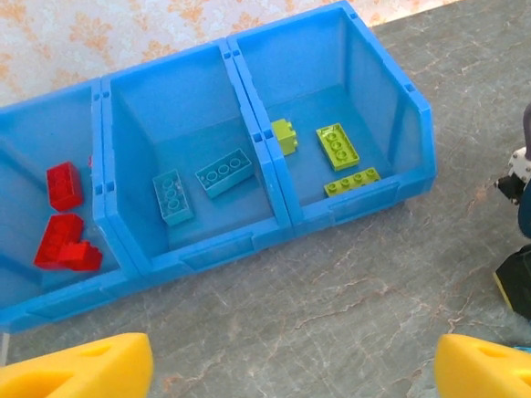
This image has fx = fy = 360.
If you reflected this image in a mirror held along its side edge, would the reflection show the lime green lego seen at <338, 147> to the right or left of the blue brick seen at <223, 174>?
Answer: left
To stop the blue brick seen at <223, 174> from being pushed sideways into the lime green lego seen at <338, 147>, which side of the blue brick seen at <223, 174> should a stopper go on, left or right, as the camera sees it?
Answer: right
